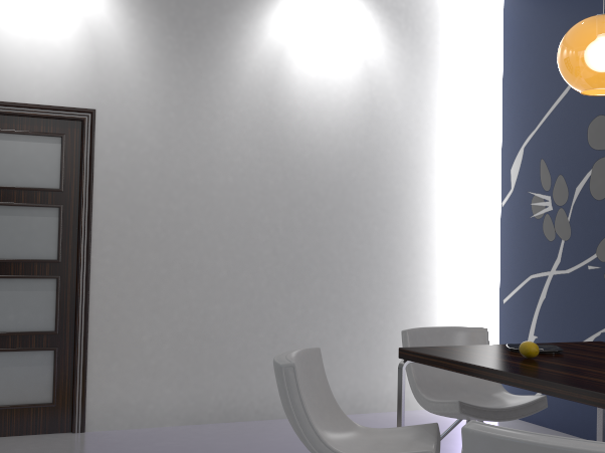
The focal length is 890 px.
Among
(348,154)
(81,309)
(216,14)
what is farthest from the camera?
(348,154)

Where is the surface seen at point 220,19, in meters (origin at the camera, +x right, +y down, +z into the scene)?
(-0.56, -1.42, 6.10)

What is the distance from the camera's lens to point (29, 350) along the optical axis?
5.59 m

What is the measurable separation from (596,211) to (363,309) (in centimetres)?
181

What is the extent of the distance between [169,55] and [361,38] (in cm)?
146

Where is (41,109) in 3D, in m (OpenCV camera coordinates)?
(-1.63, -0.73, 5.62)

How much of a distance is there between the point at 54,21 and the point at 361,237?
2577 mm

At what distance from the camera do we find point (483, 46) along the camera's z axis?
698 centimetres

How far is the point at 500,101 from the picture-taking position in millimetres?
7034

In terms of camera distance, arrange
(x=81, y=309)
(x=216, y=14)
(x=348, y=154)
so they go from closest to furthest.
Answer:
(x=81, y=309) → (x=216, y=14) → (x=348, y=154)

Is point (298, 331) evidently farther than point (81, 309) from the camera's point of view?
Yes

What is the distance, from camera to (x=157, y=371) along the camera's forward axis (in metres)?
5.90

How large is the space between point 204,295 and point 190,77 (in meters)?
1.47

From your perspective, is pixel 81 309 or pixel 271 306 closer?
pixel 81 309

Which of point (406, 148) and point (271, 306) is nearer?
point (271, 306)

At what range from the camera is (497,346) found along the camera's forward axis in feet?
13.1

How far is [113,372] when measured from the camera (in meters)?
5.78

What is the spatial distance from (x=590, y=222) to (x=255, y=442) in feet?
8.41

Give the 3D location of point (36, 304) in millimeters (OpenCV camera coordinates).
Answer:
(-1664, 490, 5637)

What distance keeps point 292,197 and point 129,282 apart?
129cm

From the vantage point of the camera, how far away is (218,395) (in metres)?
6.07

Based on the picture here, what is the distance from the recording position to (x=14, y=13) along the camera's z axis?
556 centimetres

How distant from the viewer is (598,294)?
18.6ft
